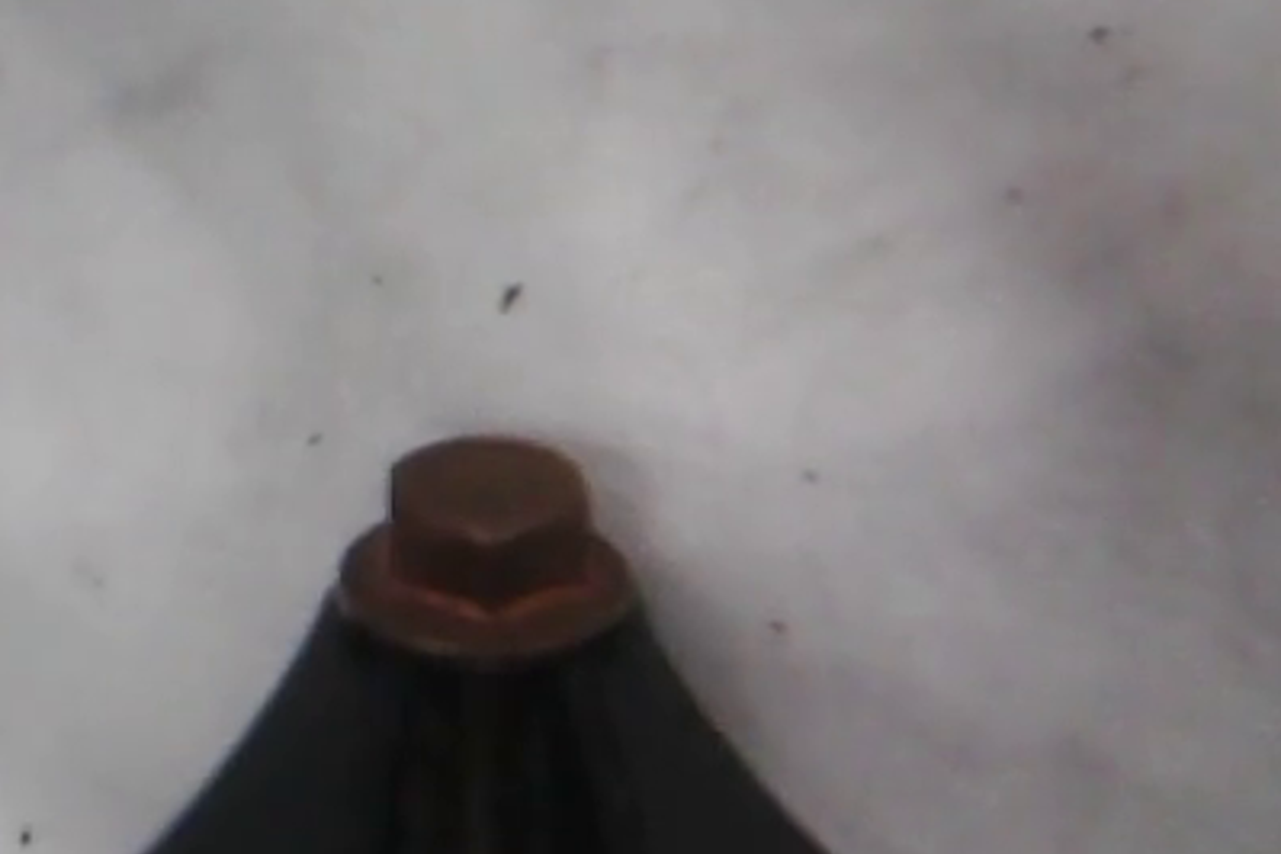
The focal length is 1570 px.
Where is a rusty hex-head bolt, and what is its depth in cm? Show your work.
Pixel: (492, 566)
Opposite edges: (341, 592), (588, 522)
Apparent size = √((588 − 341)² + (592 − 522)²) = 257 px
Actual size ≈ 1.8 cm
Depth = focal length × actual size / apparent size = 1570 × 1.8 / 257 = 11.0 cm
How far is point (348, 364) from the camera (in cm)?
11.9
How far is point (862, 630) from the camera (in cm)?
11.3
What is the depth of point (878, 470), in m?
0.11
